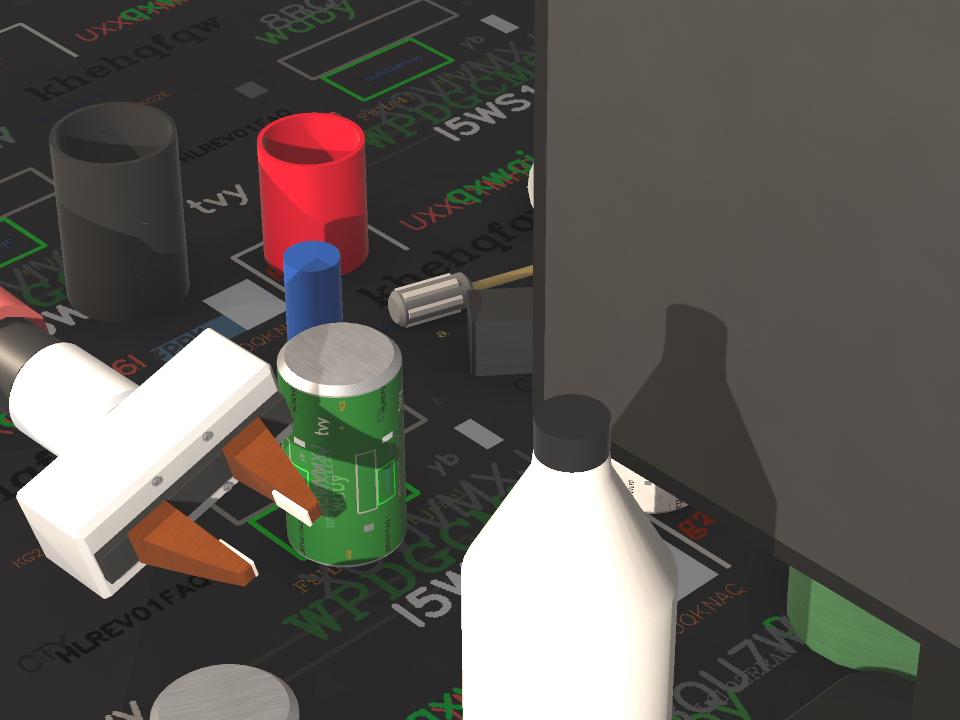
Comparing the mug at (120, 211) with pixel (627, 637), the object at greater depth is the mug at (120, 211).
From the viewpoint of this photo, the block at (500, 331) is 5.1 feet away.
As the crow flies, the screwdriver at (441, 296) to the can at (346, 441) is 0.8 feet.
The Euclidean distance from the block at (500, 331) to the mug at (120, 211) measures 0.8 feet.
